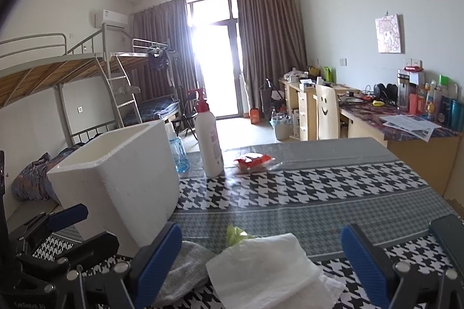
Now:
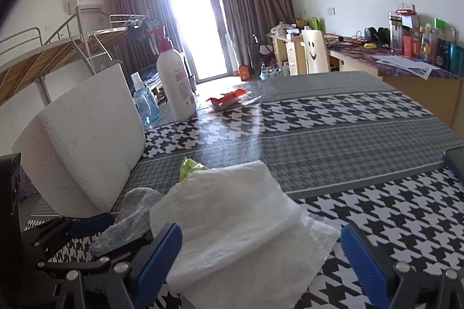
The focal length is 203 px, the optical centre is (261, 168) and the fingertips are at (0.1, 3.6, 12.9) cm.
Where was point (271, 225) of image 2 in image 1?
[300, 281]
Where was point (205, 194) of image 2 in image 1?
[254, 257]
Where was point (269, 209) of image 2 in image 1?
[298, 270]
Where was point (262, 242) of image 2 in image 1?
[294, 292]
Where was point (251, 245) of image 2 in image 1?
[288, 294]
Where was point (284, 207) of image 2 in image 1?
[308, 268]
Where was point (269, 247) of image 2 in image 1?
[298, 295]
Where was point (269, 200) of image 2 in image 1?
[298, 263]
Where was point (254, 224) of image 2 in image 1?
[288, 279]
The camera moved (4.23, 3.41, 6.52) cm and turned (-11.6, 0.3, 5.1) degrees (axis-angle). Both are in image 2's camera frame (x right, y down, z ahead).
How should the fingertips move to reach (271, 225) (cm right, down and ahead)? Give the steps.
Same point in image 1: (300, 281)
Lens distortion: too large to triangulate
Depth ≈ 14.3 cm
Right of the camera ≈ 0.7 cm
Down from the camera ≈ 4.2 cm
From the fingertips = (right, down, depth) − fingertips = (0.7, 4.2, 14.3) − (0.1, 3.6, 12.9) = (0.6, 0.6, 1.4) cm
Between the fingers? maybe
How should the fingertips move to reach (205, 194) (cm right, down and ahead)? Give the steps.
Same point in image 1: (254, 257)
Lens distortion: small
Without the rotation = (254, 257) rotated by (11.6, -0.3, -5.1) degrees = (259, 212)
Parallax in x = 259 − 205 = 54 px
Pixels from centre = 259 − 261 = -2 px
Depth = (focal length × move right − pixels from centre × move ahead) / parallax = (203 × 4.23 − (-2) × 6.52) / 54 = (858.69 − (-13.04)) / 54 = 871.73 / 54 = 16.1 cm
Right of the camera ≈ -4.6 cm
Down from the camera ≈ 2.1 cm
From the fingertips = (right, down, depth) − fingertips = (-4.6, 2.1, 16.1) − (0.1, 3.6, 12.9) = (-4.7, -1.5, 3.2) cm
Between the fingers? no
